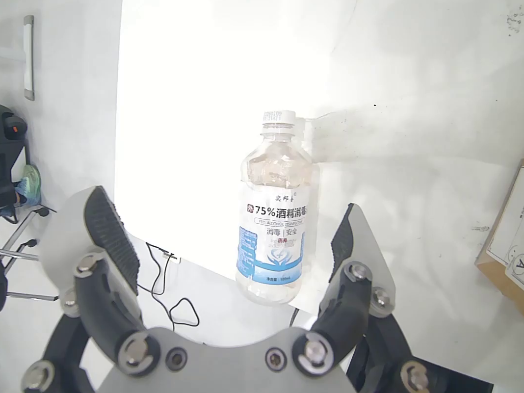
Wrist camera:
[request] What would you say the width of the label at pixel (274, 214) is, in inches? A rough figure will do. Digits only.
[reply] 2
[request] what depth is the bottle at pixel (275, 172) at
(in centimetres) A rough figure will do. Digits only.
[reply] 20
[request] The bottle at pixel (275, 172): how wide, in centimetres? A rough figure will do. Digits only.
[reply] 6
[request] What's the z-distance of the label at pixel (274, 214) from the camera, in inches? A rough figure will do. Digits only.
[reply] 8
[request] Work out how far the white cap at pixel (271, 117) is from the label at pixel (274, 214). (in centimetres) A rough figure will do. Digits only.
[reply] 8
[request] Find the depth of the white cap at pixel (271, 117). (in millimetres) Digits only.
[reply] 197
